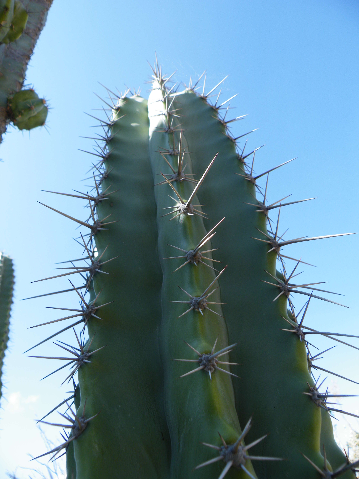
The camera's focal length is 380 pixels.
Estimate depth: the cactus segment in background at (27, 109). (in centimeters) Somewhere near 59.4 centimeters.
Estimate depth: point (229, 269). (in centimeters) Somewhere near 39.4 centimeters.
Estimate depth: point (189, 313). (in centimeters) Somewhere near 33.3 centimeters.
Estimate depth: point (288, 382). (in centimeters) Somewhere near 33.2 centimeters.
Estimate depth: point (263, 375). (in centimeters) Somewhere near 34.3 centimeters.
